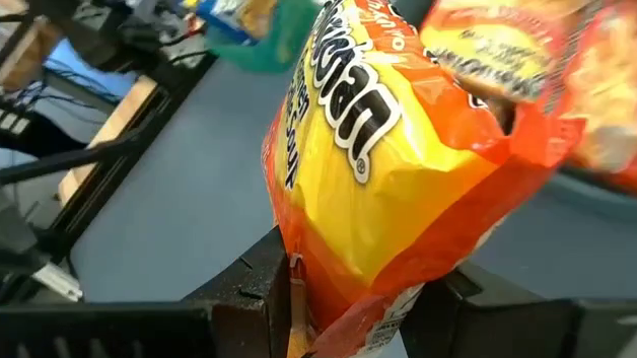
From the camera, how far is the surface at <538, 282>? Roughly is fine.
Roughly 25 cm.

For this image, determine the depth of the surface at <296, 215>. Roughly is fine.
Roughly 9 cm.

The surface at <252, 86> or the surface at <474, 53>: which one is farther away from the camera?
The surface at <252, 86>.

